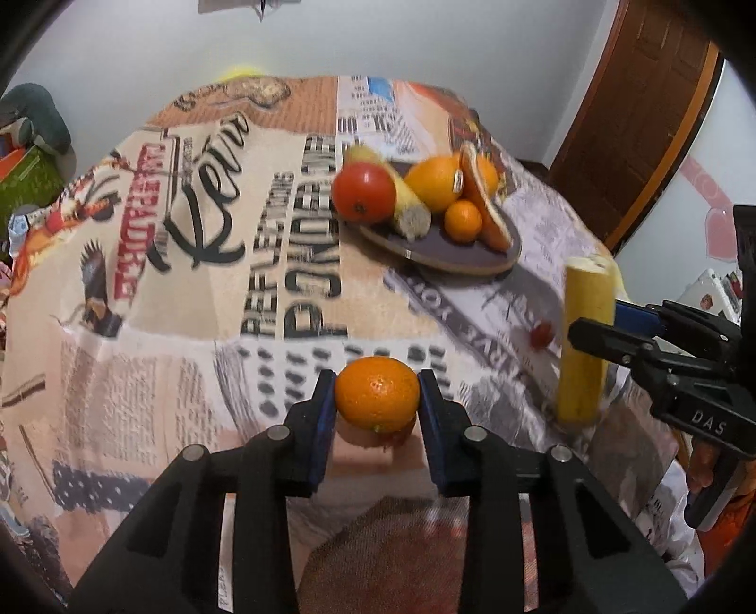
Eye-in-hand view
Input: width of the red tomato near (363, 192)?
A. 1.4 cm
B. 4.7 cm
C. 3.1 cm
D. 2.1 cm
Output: B
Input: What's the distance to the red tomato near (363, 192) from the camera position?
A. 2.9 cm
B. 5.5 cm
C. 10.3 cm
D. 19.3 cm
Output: D
